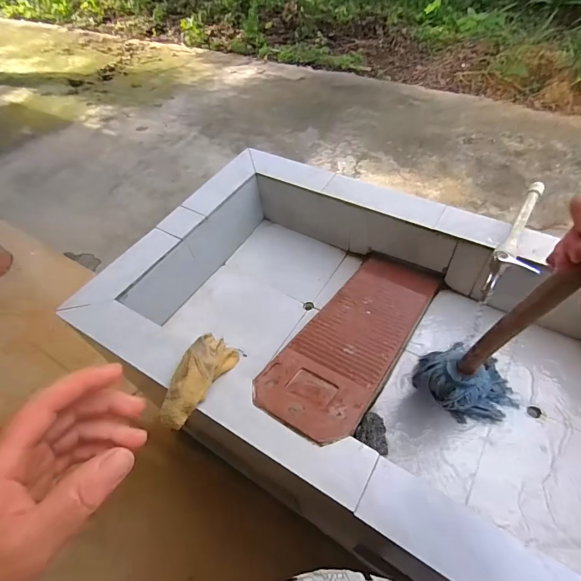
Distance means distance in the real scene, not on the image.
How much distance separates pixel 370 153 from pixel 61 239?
1999mm

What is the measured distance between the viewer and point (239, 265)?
102.6cm

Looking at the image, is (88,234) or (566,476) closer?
(566,476)

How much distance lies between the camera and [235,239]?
1043mm

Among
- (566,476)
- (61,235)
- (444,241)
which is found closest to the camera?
(566,476)

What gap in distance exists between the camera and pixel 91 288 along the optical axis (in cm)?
78.1

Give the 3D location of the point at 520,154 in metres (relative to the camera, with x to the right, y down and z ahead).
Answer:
(1.483, -0.877, 2.313)

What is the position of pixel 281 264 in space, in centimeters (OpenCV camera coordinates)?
(-2.7, -7.3, 101.8)

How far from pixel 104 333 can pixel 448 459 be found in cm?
71.4

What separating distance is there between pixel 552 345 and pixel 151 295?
2.975ft

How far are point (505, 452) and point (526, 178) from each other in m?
1.978

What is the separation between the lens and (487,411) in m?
0.731

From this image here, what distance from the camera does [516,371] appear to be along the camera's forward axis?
2.557 ft

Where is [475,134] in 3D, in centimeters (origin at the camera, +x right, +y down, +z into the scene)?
(127.7, -107.6, 247.2)

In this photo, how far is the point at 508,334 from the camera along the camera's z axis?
455 mm

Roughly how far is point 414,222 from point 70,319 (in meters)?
0.780

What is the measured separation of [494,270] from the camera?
2.031 ft

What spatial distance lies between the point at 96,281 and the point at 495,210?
2.080m

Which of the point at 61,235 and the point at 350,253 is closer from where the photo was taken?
the point at 350,253

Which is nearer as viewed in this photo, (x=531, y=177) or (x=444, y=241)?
(x=444, y=241)

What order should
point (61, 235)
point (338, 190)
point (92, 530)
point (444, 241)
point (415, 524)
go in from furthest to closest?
point (61, 235), point (92, 530), point (338, 190), point (444, 241), point (415, 524)

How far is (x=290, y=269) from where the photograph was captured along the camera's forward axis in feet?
3.318

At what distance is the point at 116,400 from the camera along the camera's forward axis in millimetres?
239
